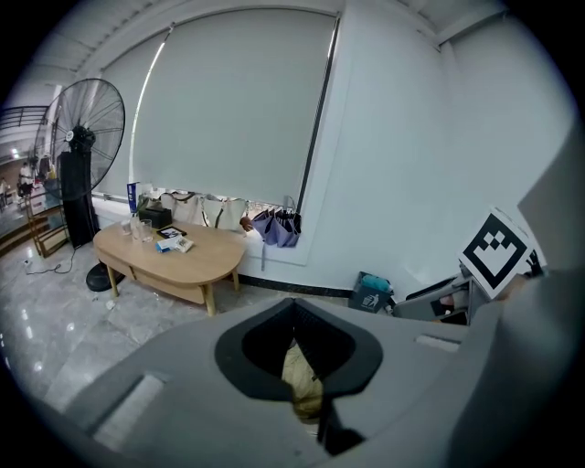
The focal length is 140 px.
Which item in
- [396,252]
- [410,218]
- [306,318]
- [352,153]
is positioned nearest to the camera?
[306,318]

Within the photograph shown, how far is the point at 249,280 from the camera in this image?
1.008 meters

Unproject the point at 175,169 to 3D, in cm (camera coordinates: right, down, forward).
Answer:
(-94.4, -50.6, 87.7)

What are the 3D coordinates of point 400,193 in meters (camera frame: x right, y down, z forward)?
(0.751, -0.261, 0.787)

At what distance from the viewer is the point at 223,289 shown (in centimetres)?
92.2

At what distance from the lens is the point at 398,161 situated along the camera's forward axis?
71.4 centimetres

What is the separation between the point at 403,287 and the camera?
36.70 inches

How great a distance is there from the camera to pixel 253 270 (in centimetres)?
97.6

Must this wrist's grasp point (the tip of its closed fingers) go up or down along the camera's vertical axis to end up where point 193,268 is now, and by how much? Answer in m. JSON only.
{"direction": "down", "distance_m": 0.091}

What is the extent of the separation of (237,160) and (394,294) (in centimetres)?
169.0

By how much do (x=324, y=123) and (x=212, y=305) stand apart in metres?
1.106

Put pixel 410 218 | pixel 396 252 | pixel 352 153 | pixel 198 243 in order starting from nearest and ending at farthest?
pixel 198 243 → pixel 352 153 → pixel 410 218 → pixel 396 252

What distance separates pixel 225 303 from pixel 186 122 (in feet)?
4.570

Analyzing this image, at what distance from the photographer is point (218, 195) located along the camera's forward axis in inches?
37.67

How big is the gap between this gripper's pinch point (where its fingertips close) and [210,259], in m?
0.564

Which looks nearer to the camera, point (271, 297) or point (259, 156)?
point (259, 156)

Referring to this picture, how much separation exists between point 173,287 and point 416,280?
4.916ft

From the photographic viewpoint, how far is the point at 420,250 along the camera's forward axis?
35.38 inches

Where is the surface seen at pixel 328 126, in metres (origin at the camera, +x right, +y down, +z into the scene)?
(0.208, -0.590, 0.654)

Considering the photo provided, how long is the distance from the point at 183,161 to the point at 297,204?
974 millimetres

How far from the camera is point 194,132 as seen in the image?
78.1cm

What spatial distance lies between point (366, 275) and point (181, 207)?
144.4 centimetres

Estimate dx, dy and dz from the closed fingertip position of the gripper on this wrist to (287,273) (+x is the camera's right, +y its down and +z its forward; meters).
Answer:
(-0.038, 0.262, 0.885)

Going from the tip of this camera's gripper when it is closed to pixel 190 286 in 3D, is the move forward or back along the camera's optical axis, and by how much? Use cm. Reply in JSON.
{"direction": "forward", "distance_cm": 29.5}

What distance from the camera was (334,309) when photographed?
0.271ft

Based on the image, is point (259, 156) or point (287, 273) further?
point (287, 273)

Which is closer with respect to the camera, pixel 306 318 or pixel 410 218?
pixel 306 318
